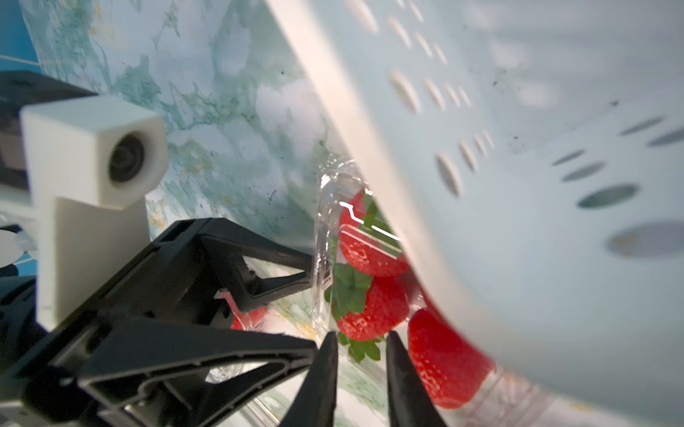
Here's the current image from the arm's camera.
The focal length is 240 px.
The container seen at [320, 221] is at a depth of 150 millimetres.
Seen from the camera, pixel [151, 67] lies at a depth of 194 millimetres.
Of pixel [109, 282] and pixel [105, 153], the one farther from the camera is pixel [109, 282].
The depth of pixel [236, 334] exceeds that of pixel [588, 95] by 28 millimetres.
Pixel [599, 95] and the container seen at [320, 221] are 129 millimetres apart.
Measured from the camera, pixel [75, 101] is 81 millimetres away.
